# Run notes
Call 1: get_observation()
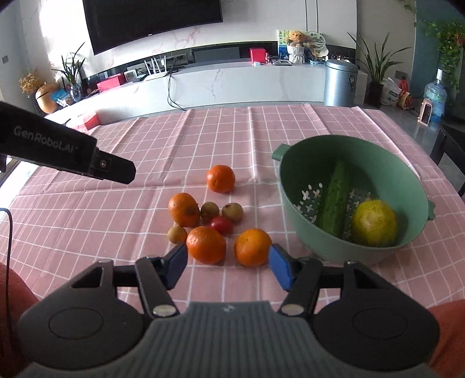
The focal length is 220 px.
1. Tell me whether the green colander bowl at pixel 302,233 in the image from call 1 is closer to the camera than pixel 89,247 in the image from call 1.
Yes
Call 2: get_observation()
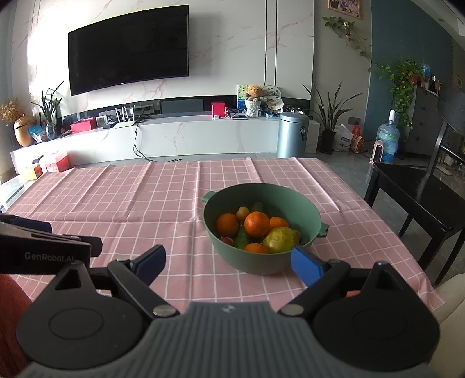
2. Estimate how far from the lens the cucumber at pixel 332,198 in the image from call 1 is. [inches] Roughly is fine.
10
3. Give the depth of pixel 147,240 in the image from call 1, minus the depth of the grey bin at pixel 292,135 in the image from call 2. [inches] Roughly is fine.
-53
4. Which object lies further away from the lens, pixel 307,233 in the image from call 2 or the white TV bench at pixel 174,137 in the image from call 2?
white TV bench at pixel 174,137 in the image from call 2
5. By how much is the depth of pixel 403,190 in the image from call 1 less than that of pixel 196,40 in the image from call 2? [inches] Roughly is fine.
52
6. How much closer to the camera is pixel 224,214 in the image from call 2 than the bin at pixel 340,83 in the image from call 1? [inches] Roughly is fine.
33
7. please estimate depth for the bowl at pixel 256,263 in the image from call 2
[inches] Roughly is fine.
12
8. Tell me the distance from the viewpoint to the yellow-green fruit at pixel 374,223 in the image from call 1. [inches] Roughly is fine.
8
